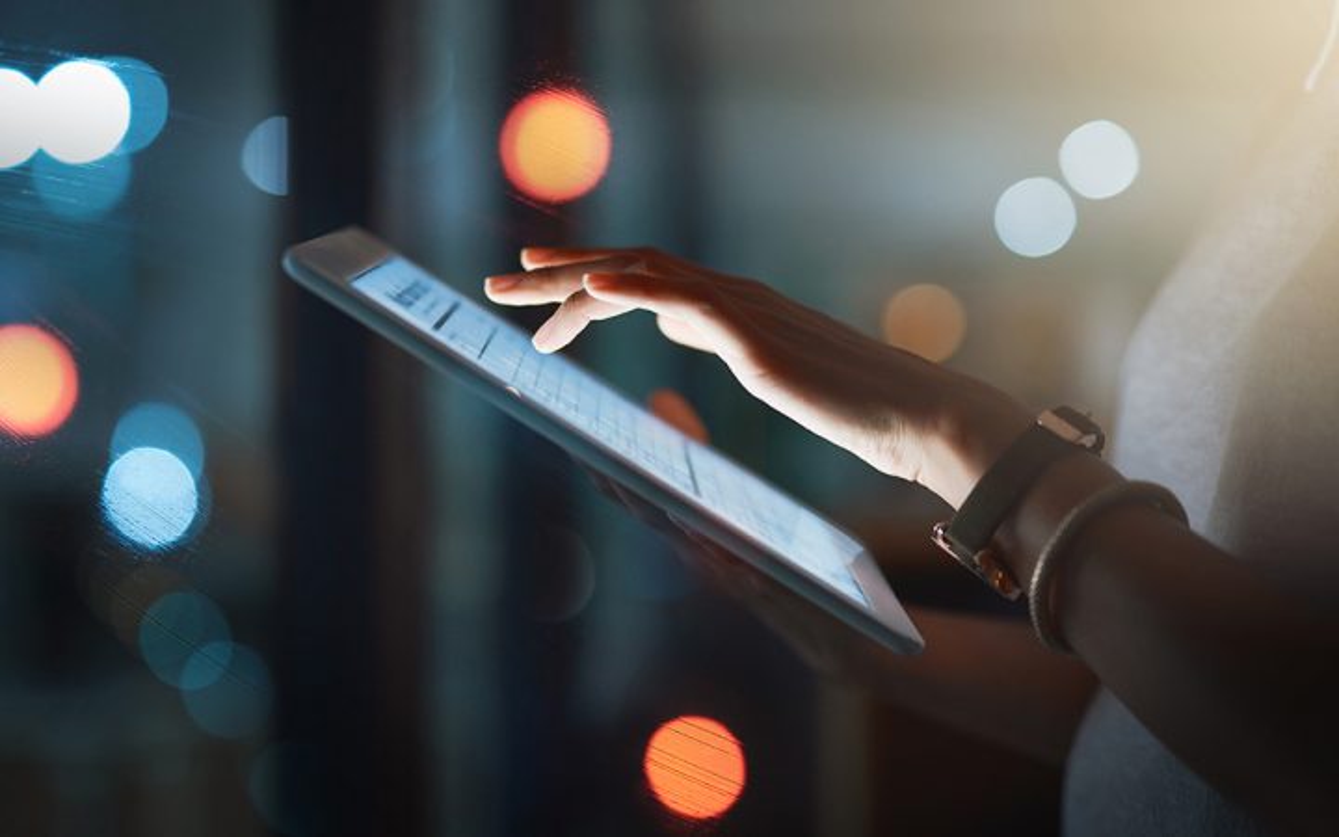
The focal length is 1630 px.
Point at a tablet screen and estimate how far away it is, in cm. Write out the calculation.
Position in the image: (616, 425)
Edge pixels: (367, 272), (865, 599)
Apparent size = √((865 - 367)² + (599 - 272)²) = 596 px
Actual size ≈ 19.7 cm
Distance = focal length × actual size / apparent size = 1630 × 19.7 / 596 = 53.9 cm
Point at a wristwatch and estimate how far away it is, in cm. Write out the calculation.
Position in the image: (1010, 491)
Edge pixels: (960, 562), (1073, 410)
Apparent size = √((1073 - 960)² + (562 - 410)²) = 189 px
Actual size ≈ 5.8 cm
Distance = focal length × actual size / apparent size = 1630 × 5.8 / 189 = 50.0 cm
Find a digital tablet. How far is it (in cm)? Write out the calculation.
Position in the image: (601, 428)
Edge pixels: (300, 244), (919, 635)
Apparent size = √((919 - 300)² + (635 - 244)²) = 732 px
Actual size ≈ 22.6 cm
Distance = focal length × actual size / apparent size = 1630 × 22.6 / 732 = 50.3 cm
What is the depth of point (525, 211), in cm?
67.5
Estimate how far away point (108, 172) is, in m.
0.579
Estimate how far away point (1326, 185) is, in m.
0.541
